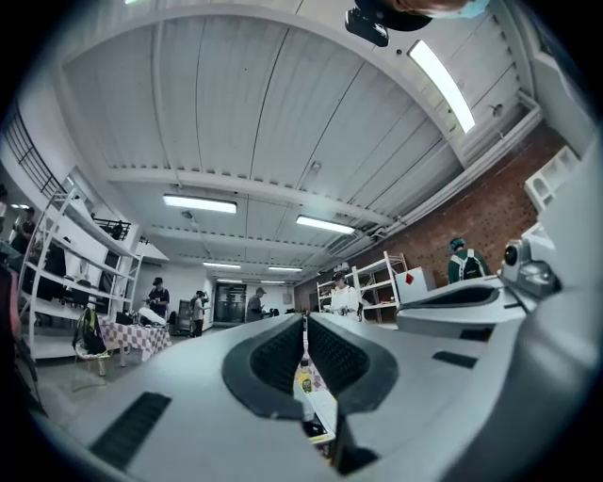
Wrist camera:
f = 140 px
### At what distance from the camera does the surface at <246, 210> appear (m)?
around 2.557 m

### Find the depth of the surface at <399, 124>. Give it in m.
around 1.210 m

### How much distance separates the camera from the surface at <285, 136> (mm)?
around 1420 mm

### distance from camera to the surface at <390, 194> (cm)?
around 230.6 cm

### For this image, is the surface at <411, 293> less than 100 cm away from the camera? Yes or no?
no

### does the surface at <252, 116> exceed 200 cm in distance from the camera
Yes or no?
no

